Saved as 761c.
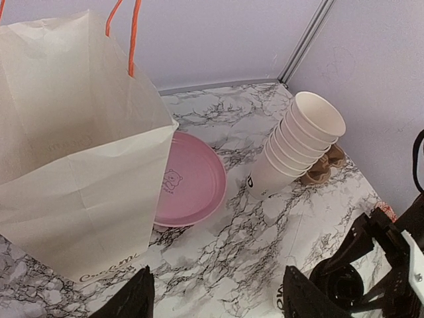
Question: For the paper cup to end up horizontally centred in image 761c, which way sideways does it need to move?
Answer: Left

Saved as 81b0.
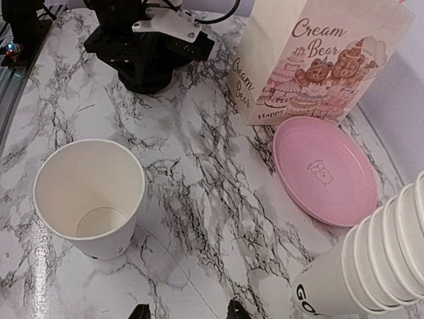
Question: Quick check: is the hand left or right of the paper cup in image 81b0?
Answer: Right

